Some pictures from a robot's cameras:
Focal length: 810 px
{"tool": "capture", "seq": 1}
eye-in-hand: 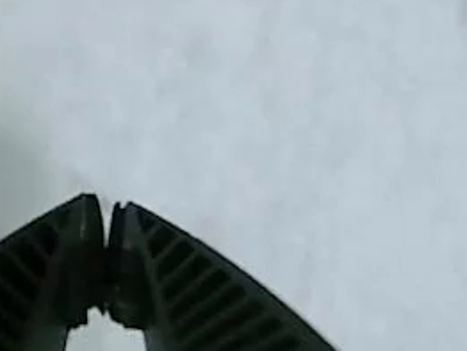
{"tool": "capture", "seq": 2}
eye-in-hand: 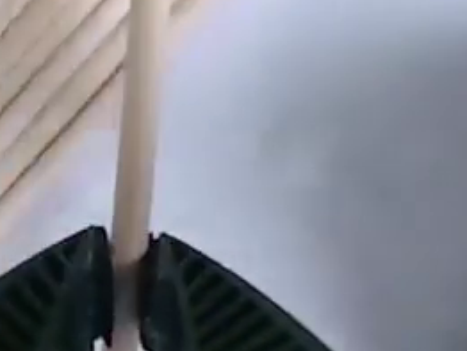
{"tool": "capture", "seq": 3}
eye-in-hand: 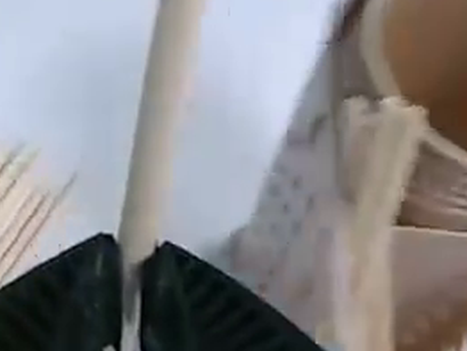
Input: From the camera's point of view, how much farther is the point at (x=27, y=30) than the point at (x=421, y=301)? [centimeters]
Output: 11.4 cm.
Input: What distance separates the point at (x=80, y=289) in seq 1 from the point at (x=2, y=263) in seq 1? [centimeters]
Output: 1.5 cm.
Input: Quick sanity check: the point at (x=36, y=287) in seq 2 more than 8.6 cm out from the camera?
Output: Yes.
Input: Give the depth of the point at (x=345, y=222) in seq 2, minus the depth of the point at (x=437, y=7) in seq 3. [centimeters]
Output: -5.8 cm.
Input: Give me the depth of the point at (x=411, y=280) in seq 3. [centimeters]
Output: 27.9 cm.
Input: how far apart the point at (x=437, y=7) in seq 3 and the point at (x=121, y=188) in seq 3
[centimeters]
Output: 17.9 cm.
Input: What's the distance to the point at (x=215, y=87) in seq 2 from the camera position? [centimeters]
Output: 18.4 cm.
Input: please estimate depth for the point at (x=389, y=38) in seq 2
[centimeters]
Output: 19.0 cm.
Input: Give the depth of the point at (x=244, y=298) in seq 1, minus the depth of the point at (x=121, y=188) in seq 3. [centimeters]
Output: -27.0 cm.
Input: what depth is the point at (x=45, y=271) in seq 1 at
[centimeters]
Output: 11.7 cm.
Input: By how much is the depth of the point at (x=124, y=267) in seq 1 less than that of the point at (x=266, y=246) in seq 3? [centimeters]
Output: 17.8 cm.
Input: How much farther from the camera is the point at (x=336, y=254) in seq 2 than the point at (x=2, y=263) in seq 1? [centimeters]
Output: 7.9 cm.
